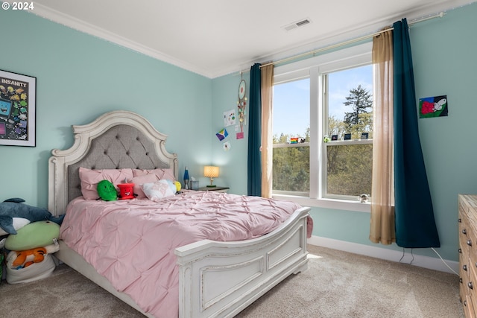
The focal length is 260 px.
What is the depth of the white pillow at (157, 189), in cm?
278.8
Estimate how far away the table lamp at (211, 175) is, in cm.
418.8
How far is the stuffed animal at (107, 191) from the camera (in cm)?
260.7
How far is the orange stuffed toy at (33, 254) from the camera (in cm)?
224.4
